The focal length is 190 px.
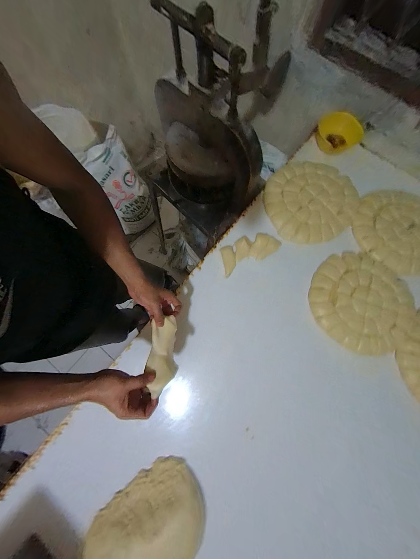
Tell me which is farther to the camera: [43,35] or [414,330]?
[43,35]

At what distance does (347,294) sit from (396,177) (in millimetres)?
569

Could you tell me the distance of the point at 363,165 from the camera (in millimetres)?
778

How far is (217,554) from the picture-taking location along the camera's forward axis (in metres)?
0.59

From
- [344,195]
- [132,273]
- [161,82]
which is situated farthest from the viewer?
[344,195]

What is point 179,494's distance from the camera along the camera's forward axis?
486 mm

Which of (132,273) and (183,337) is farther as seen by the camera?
(183,337)

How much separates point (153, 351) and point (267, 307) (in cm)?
37.7

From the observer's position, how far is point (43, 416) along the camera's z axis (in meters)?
1.29

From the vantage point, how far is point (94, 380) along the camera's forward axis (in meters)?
0.36

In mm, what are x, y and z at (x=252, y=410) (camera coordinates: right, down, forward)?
(133, 405, 573)

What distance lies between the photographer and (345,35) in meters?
0.58

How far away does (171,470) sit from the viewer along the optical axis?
51.6 centimetres

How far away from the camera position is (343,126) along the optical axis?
770 mm

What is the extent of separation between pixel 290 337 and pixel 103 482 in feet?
2.33

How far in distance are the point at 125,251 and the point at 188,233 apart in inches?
30.82

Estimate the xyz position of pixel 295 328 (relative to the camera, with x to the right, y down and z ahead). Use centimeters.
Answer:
(27.3, 15.7, 59.1)

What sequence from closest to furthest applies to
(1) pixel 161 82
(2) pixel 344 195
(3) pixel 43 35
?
1. (1) pixel 161 82
2. (2) pixel 344 195
3. (3) pixel 43 35

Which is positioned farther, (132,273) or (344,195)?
(344,195)

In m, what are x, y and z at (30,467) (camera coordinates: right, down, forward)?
(-0.508, 0.534, 0.524)

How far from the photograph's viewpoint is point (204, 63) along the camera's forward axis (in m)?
0.43

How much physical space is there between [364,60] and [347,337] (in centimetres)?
91.9

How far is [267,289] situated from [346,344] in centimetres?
29.1
